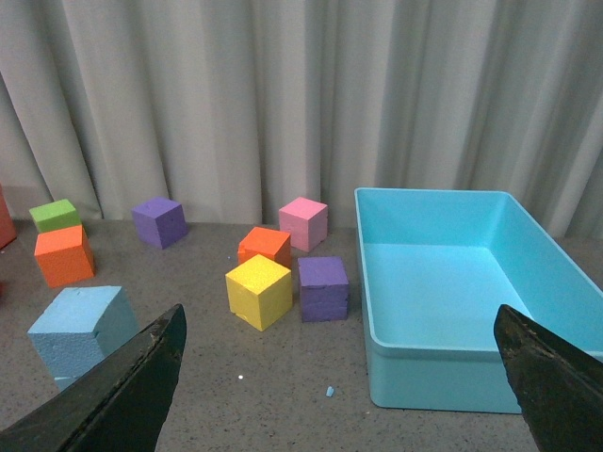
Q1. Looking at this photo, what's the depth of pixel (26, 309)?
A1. 51.2 cm

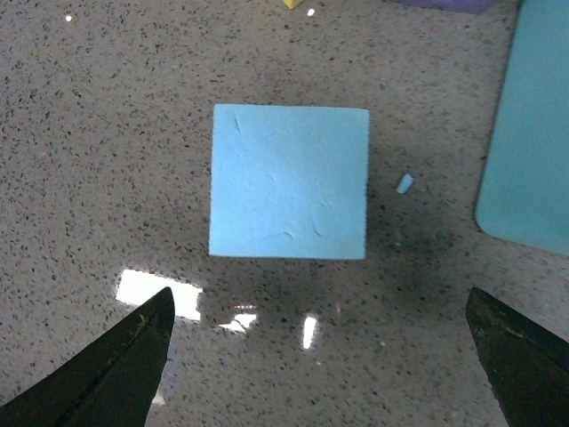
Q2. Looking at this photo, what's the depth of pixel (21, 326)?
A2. 18.3 cm

